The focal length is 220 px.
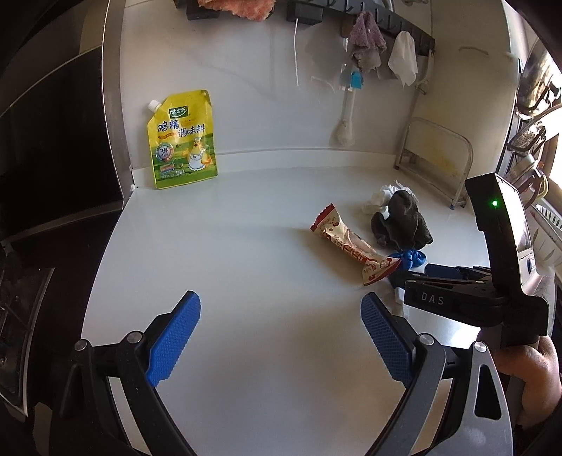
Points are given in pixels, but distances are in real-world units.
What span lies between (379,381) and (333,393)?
4.1 cm

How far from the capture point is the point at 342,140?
444 millimetres

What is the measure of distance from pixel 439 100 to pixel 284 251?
0.528 meters

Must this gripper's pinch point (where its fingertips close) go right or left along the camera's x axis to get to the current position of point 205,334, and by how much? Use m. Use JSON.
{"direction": "left", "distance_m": 0.064}

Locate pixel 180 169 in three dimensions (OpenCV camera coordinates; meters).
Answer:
(-0.184, -0.120, 0.352)

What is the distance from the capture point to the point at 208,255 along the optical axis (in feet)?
0.772

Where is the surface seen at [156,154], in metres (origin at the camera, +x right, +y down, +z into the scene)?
(-0.226, -0.145, 0.324)

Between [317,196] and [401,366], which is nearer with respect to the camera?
[401,366]

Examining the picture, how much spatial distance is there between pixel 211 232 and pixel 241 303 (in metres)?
0.114

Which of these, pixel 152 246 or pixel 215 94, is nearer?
pixel 152 246

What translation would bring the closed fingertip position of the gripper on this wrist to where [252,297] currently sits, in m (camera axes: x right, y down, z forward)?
(-0.027, 0.025, 0.065)

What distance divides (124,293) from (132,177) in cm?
27.6

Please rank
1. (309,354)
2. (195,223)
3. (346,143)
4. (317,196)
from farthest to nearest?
(346,143)
(317,196)
(195,223)
(309,354)

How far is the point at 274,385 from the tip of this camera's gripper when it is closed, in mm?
78

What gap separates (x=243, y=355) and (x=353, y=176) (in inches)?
16.43

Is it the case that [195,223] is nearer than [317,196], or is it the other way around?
[195,223]

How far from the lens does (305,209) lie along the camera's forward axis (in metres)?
0.321

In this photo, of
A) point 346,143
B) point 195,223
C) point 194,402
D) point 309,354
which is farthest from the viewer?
point 346,143

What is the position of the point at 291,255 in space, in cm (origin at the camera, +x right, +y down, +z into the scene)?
(1.2, 2.4, 24.4)

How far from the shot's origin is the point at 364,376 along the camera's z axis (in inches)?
5.40

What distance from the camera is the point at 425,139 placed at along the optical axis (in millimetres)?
410

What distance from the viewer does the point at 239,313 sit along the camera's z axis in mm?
181

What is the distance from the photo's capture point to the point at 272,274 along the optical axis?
221 millimetres

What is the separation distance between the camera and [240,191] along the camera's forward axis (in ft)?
1.166

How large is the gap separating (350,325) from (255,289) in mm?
96

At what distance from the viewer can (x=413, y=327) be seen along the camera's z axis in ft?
0.559

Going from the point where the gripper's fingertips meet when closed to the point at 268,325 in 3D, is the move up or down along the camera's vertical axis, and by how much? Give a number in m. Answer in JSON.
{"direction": "down", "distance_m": 0.044}
